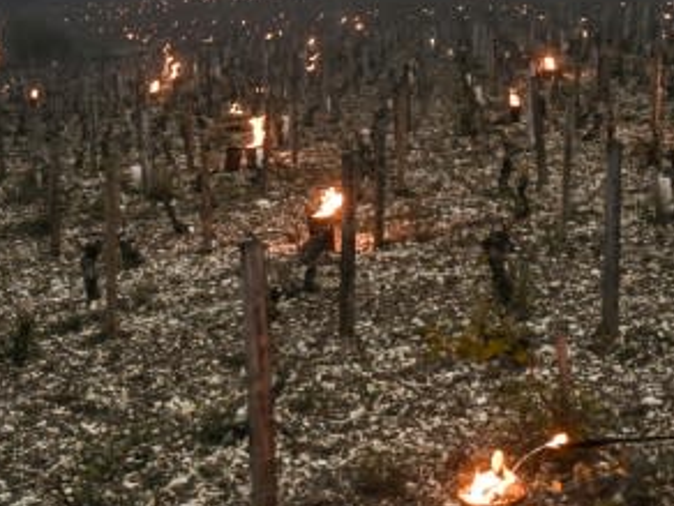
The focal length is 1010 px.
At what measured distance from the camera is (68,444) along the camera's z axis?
34.5ft

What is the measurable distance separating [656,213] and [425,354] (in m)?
7.62

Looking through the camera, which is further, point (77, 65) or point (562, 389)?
point (77, 65)

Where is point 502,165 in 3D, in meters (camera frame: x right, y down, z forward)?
(3.82, -2.06, 23.46)

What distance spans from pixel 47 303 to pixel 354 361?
6.50m

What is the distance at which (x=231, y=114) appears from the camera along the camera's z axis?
28390 mm

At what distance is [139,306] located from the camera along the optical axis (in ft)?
51.4

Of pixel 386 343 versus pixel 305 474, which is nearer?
pixel 305 474

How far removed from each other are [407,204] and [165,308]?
7662 millimetres

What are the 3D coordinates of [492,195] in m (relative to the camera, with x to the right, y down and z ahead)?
(3.31, -1.25, 21.57)

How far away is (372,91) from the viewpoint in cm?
4715

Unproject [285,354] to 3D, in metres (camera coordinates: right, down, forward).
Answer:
(-0.65, 1.25, 12.64)

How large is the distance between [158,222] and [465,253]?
7717 millimetres

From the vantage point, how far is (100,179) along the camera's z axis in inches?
1105

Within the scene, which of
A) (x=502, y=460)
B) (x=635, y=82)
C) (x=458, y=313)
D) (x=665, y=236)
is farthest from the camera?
(x=635, y=82)

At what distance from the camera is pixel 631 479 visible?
6.01 m

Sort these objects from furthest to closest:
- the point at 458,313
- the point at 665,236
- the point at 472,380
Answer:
1. the point at 665,236
2. the point at 458,313
3. the point at 472,380

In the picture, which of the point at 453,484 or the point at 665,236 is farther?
the point at 665,236

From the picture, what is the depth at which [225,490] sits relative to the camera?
904 cm

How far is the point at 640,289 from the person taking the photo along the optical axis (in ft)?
47.0

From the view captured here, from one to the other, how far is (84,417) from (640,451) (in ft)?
19.6

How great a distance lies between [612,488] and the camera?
604cm

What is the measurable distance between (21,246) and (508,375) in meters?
12.6
